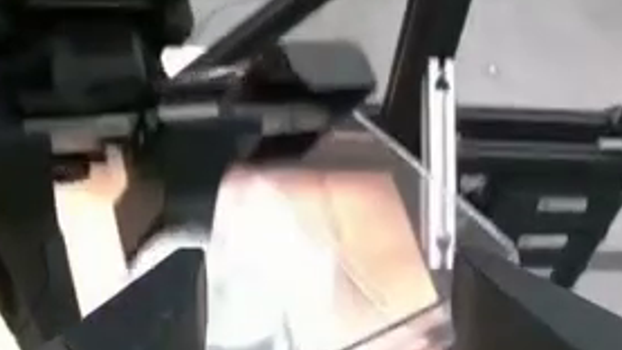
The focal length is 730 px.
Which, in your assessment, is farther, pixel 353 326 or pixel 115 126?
pixel 353 326

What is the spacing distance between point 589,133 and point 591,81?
208.4 centimetres

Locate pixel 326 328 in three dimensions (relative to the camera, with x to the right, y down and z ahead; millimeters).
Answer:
(9, 97, 464)

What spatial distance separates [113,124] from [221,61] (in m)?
0.32

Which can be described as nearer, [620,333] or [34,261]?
[620,333]

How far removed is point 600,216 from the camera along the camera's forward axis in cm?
66.0

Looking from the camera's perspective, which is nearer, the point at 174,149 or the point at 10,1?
the point at 10,1

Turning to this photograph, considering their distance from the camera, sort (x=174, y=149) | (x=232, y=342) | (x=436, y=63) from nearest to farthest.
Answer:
(x=232, y=342) → (x=174, y=149) → (x=436, y=63)

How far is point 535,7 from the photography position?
3037 millimetres

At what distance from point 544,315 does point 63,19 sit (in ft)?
0.46

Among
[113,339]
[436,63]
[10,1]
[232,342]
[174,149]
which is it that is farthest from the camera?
[436,63]

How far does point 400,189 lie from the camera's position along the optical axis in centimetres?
57.3

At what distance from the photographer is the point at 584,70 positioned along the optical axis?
266.4 centimetres

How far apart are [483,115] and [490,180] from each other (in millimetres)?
64

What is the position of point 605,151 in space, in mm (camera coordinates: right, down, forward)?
(255, -21, 648)

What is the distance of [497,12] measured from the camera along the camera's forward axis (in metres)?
2.94

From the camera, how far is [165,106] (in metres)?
0.20

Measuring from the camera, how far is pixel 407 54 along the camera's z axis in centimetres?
54.8

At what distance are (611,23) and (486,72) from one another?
32.82 inches

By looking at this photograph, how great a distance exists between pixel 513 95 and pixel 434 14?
201.1cm

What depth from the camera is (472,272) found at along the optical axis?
9.8 centimetres

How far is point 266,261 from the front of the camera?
0.457 ft

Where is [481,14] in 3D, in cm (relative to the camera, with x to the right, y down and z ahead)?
(66.8, -63.6, 290.2)
